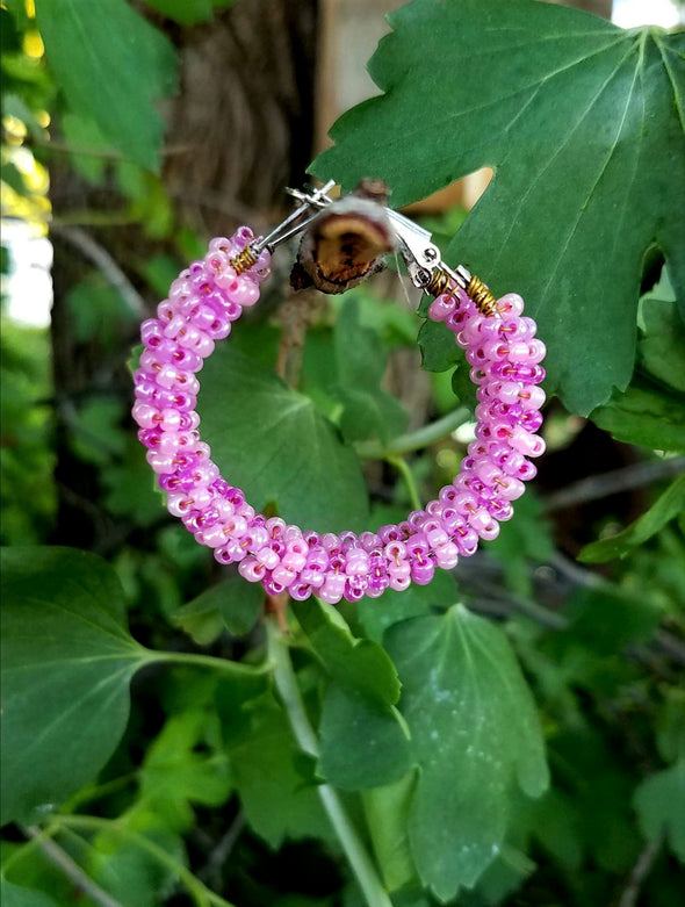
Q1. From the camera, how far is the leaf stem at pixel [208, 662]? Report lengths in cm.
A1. 13 cm.

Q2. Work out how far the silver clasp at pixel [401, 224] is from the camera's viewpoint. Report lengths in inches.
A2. 4 in.

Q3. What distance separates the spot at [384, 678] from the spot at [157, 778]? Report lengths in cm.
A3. 5 cm.

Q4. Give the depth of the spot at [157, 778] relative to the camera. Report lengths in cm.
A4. 15 cm.

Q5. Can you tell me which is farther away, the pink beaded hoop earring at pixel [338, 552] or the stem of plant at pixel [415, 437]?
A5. The stem of plant.

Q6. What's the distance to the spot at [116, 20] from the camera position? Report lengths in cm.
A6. 13 cm.

